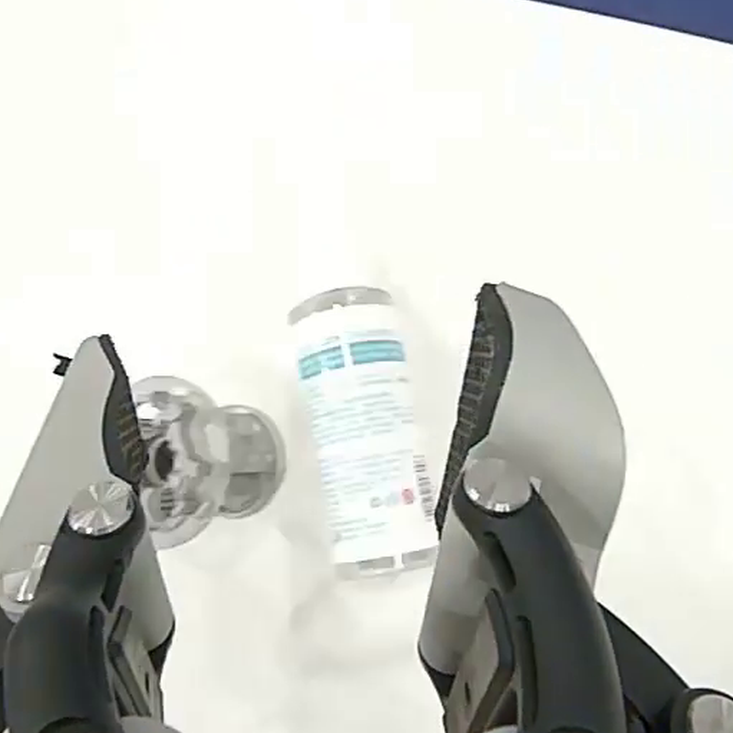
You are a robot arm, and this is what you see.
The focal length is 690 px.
### Along its longest axis, how long is the bottle at (357, 449)?
Looks like 9.0 cm.

